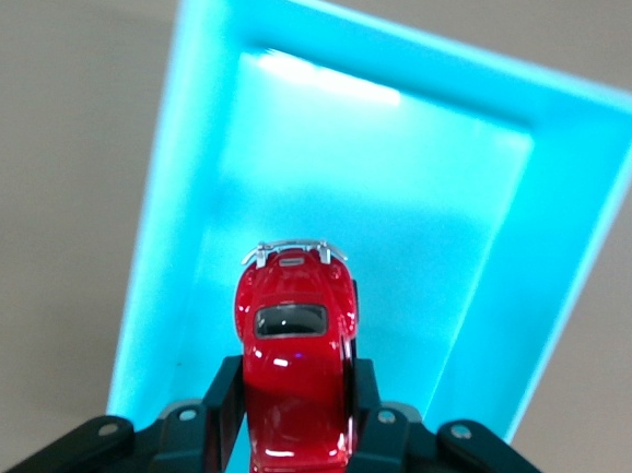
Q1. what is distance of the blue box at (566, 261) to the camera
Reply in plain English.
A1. The camera sees the blue box at (566, 261) at a depth of 24 cm.

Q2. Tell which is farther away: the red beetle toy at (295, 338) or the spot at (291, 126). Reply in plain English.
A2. Of the red beetle toy at (295, 338) and the spot at (291, 126), the one sitting further away is the spot at (291, 126).

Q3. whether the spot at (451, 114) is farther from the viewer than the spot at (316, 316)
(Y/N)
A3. Y

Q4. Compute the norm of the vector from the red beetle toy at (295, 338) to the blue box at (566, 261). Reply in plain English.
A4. Going straight from the red beetle toy at (295, 338) to the blue box at (566, 261) covers 18 cm.

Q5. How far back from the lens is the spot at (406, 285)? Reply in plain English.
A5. The camera is separated from the spot at (406, 285) by 34 cm.

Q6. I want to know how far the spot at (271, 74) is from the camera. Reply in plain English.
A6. The camera sees the spot at (271, 74) at a depth of 31 cm.

